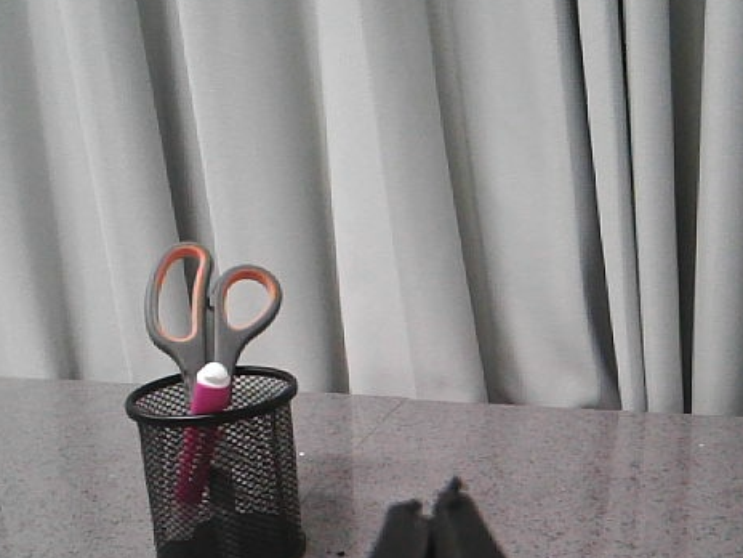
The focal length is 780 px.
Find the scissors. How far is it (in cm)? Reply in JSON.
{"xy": [212, 337], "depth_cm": 46.4}
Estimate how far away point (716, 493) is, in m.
0.500
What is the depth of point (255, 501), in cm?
42.2
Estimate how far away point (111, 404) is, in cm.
71.9
